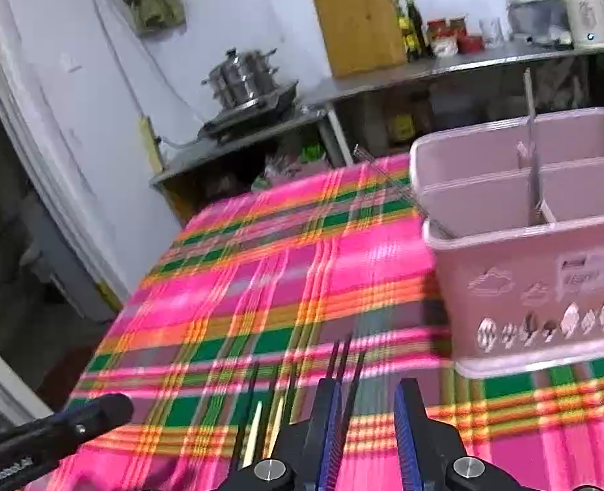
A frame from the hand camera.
The segment joining the spot at (383, 139) and the pink plastic divided caddy near (545, 271) has a length of 57 inches.
Looking through the camera, the spot at (366, 119) is about 60 inches away.
The pink plastic divided caddy near (545, 271) and the spot at (383, 139) differ in depth, and the closer of them is the pink plastic divided caddy near (545, 271).
The straight-line distance between the spot at (417, 350) and the spot at (366, 119) is 54 inches.
Along the camera's viewing axis, the spot at (515, 54) is 41 inches out.
